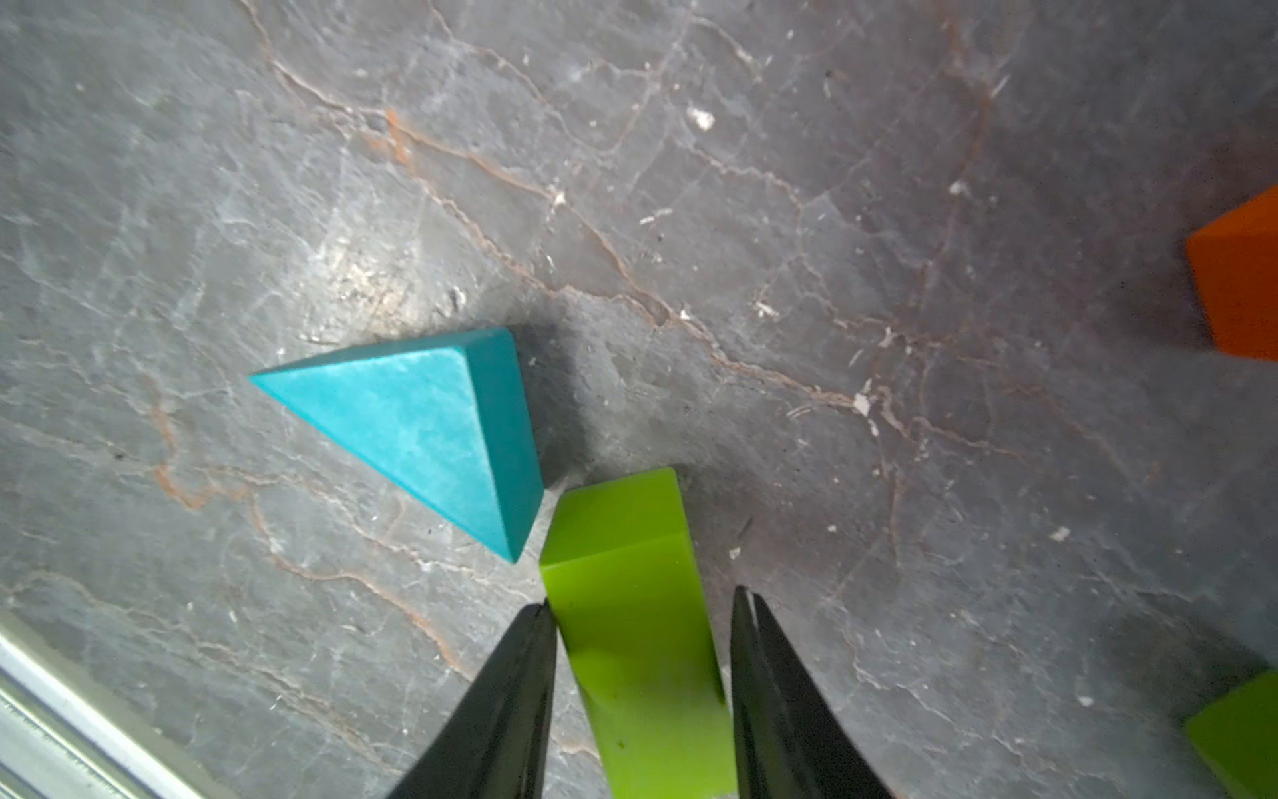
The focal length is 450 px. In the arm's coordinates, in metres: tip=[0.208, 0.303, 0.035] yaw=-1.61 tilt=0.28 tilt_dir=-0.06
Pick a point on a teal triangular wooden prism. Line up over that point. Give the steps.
Teal triangular wooden prism: pixel (428, 428)
Where the gripper would land: (653, 647)
Gap right in the picture ≈ -0.042 m
Gap up in the picture ≈ 0.045 m
Picture right, in the arm's axes = (cos(yaw), sin(yaw)) = (cos(-1.61), sin(-1.61)) = (-0.039, -0.999)
Picture up, in the arm's axes = (-sin(yaw), cos(yaw)) = (0.999, -0.039)
Move = gap right × picture right + gap up × picture up = -0.042 × (-0.039, -0.999) + 0.045 × (0.999, -0.039) = (0.047, 0.040) m
New position = tip + move = (0.208, 0.303) + (0.047, 0.040) = (0.255, 0.343) m
Length of the move = √(0.047² + 0.040²) = 0.062 m
Already lined up (within 0.02 m)? 0.062 ≥ 0.02, so no
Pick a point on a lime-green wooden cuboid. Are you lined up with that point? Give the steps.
Lime-green wooden cuboid: pixel (623, 540)
Where the gripper would land: (653, 647)
Gap right in the picture ≈ -0.006 m
Gap up in the picture ≈ 0.024 m
Picture right, in the arm's axes = (cos(yaw), sin(yaw)) = (cos(-1.61), sin(-1.61)) = (-0.039, -0.999)
Picture up, in the arm's axes = (-sin(yaw), cos(yaw)) = (0.999, -0.039)
Move = gap right × picture right + gap up × picture up = -0.006 × (-0.039, -0.999) + 0.024 × (0.999, -0.039) = (0.024, 0.005) m
New position = tip + move = (0.208, 0.303) + (0.024, 0.005) = (0.232, 0.308) m
Length of the move = √(0.024² + 0.005²) = 0.025 m
Lined up (within 0.02 m)? 0.025 ≥ 0.02, so no
